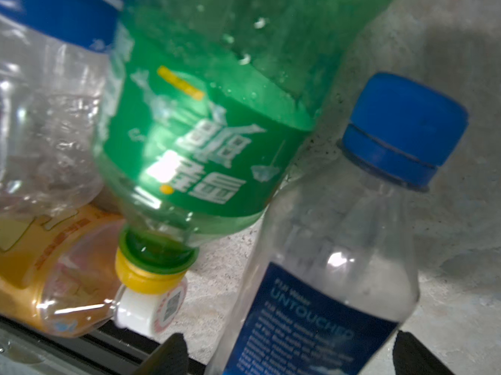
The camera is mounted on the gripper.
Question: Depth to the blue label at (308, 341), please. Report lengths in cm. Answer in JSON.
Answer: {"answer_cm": 7.6}

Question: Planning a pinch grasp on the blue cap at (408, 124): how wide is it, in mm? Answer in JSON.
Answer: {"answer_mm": 28}

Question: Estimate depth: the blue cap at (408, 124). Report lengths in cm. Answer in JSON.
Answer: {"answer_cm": 6.4}

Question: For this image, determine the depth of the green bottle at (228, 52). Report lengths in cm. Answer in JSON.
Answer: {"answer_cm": 5.4}

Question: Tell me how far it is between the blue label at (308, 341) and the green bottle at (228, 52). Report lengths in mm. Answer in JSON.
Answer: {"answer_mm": 75}

